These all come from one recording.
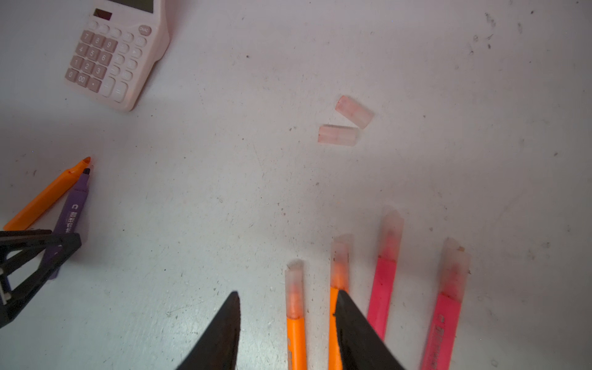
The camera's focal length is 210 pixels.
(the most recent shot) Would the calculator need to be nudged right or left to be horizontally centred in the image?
right
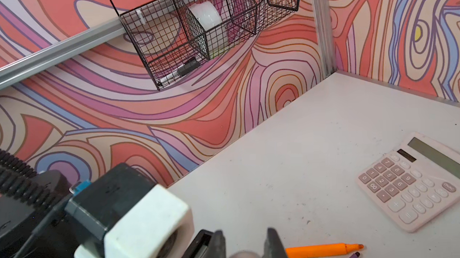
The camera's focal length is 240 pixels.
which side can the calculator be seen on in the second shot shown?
right
